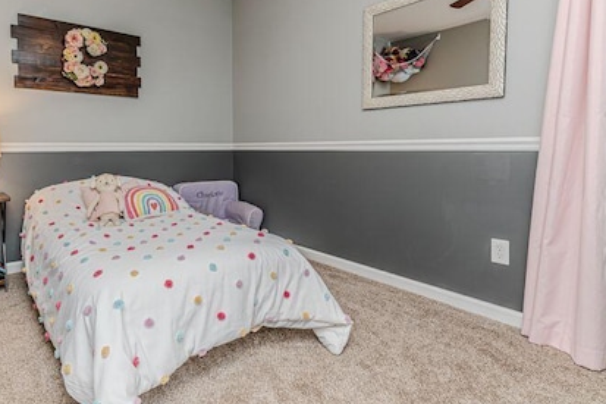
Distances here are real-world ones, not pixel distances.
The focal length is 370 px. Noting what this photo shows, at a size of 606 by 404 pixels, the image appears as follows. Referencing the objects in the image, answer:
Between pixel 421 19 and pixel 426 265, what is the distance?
1470mm

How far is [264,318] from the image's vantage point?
161cm

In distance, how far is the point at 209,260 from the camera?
4.84 feet

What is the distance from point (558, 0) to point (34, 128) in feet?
10.5

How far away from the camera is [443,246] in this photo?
2389mm

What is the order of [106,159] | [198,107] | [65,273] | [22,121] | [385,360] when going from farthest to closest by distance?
1. [198,107]
2. [106,159]
3. [22,121]
4. [385,360]
5. [65,273]

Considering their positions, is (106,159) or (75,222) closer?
(75,222)

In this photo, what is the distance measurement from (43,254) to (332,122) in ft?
6.78

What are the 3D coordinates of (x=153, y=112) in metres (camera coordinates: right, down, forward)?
(-1.32, -0.79, 3.05)

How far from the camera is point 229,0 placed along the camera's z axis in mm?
3481

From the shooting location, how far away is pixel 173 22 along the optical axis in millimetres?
3083

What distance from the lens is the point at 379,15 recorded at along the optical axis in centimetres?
245

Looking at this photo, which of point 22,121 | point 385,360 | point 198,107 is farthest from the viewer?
point 198,107

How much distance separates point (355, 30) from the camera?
102 inches

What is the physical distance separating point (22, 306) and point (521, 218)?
8.95 feet

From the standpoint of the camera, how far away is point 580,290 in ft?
6.06

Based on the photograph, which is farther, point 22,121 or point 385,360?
point 22,121

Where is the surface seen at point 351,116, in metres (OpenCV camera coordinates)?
(0.32, -0.62, 2.72)

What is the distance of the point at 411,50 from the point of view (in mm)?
2337

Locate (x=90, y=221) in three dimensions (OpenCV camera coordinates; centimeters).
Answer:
(-123, 11, 201)

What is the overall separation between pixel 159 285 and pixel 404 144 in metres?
1.75

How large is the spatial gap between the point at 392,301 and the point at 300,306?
87cm
